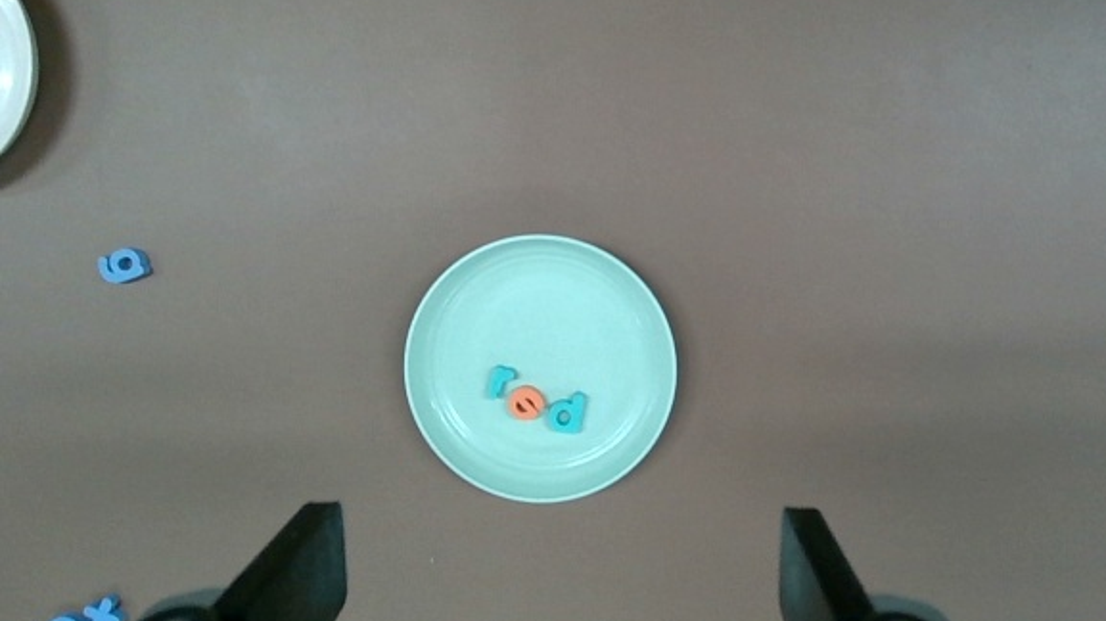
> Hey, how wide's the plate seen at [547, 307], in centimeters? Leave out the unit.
19.8
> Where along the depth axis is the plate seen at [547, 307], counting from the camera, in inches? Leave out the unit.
21.9
